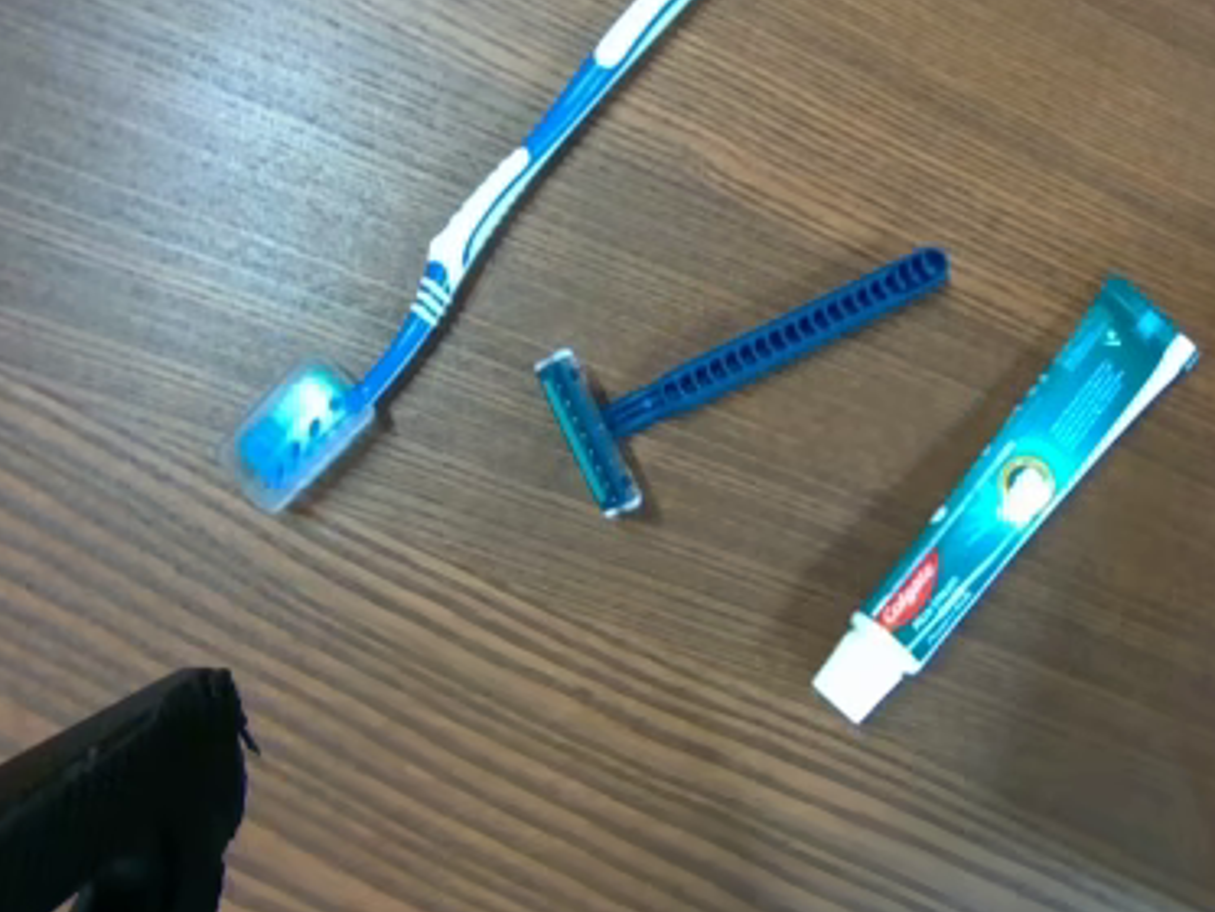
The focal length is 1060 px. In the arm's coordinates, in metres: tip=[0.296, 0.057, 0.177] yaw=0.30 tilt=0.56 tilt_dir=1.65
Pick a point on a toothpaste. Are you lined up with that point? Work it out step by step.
Toothpaste: at (1122, 359)
Where the gripper would land: (655, 535)
Gap right in the picture ≈ 0.128 m
Gap up in the picture ≈ 0.049 m
Picture right, in the arm's axes = (cos(yaw), sin(yaw)) = (cos(0.30), sin(0.30)) = (0.955, 0.296)
Picture up, in the arm's axes = (-sin(yaw), cos(yaw)) = (-0.296, 0.955)
Move = gap right * picture right + gap up * picture up = 0.128 * (0.955, 0.296) + 0.049 * (-0.296, 0.955) = (0.108, 0.085) m
Target = tip + move = (0.296, 0.057) + (0.108, 0.085) = (0.404, 0.142) m
Length of the move = sqrt(0.108^2 + 0.085^2) = 0.137 m
Lined up (within 0.02 m)? 0.137 >= 0.02, so no
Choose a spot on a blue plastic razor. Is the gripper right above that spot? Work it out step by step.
Blue plastic razor: at (881, 291)
Where the gripper would land: (655, 535)
Gap right in the picture ≈ 0.059 m
Gap up in the picture ≈ 0.066 m
Picture right, in the arm's axes = (cos(yaw), sin(yaw)) = (cos(0.30), sin(0.30)) = (0.955, 0.296)
Picture up, in the arm's axes = (-sin(yaw), cos(yaw)) = (-0.296, 0.955)
Move = gap right * picture right + gap up * picture up = 0.059 * (0.955, 0.296) + 0.066 * (-0.296, 0.955) = (0.037, 0.080) m
Target = tip + move = (0.296, 0.057) + (0.037, 0.080) = (0.333, 0.137) m
Length of the move = sqrt(0.037^2 + 0.080^2) = 0.088 m
Lined up (within 0.02 m)? 0.088 >= 0.02, so no
